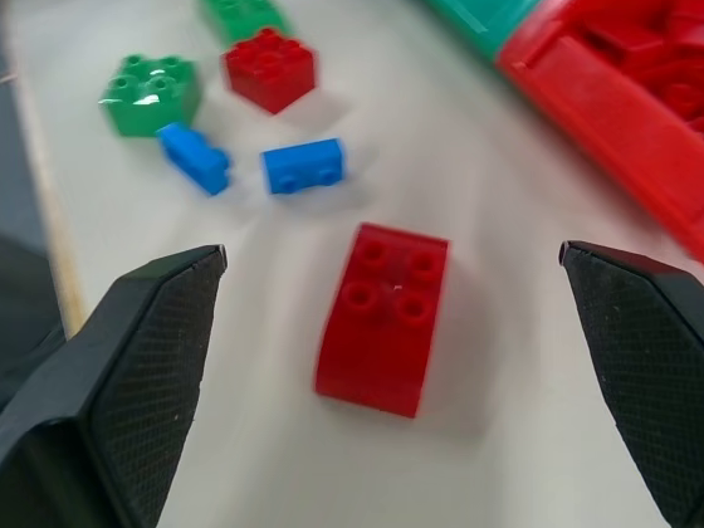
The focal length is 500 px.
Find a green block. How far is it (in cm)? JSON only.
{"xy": [151, 94], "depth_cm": 20.5}
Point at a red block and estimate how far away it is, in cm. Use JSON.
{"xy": [377, 336], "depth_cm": 14.2}
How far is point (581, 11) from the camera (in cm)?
20.5
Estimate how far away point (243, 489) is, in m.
0.130
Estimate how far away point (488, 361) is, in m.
0.154
